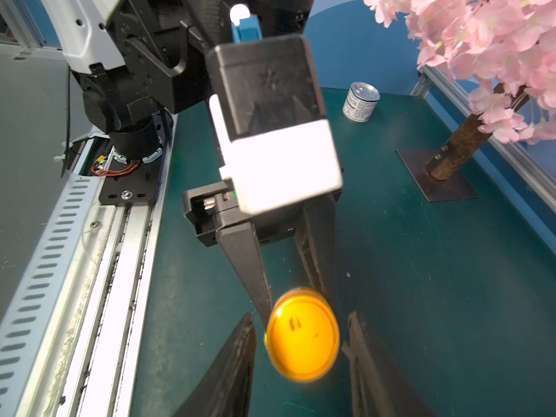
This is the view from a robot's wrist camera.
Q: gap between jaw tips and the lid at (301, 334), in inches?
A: Something like 0.3 in.
